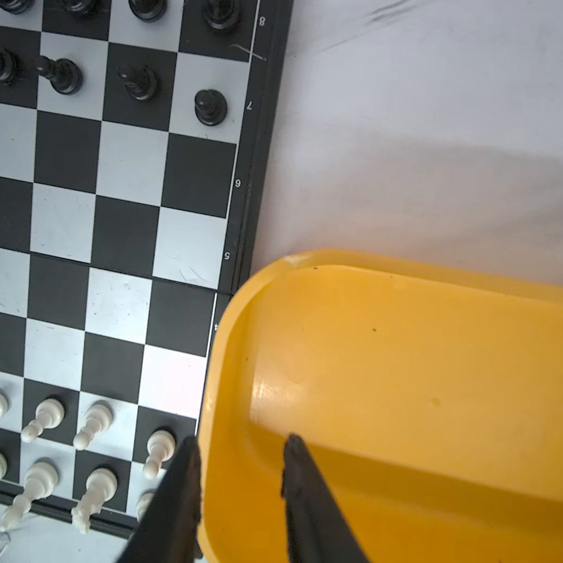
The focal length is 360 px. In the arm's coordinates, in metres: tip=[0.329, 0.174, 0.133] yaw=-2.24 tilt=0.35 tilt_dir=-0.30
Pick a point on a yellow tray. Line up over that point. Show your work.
Yellow tray: at (535, 432)
Spot straight below the gripper: (260, 313)
Error right in the image ~ 0.153 m
Error up in the image ~ -0.060 m
Image right, in the arm's axes = (cos(yaw), sin(yaw)) = (cos(-2.24), sin(-2.24)) = (-0.620, -0.784)
Image up, in the arm's axes = (-sin(yaw), cos(yaw)) = (0.784, -0.620)
Move = error right * image right + error up * image up = 0.153 * (-0.620, -0.784) + (-0.060) * (0.784, -0.620) = (-0.142, -0.083) m
Target = tip + move = (0.329, 0.174) + (-0.142, -0.083) = (0.187, 0.091) m
Length of the move = sqrt((-0.142)**2 + (-0.083)**2) = 0.164 m
Already lined up (within 0.02 m)? 0.164 >= 0.02, so no
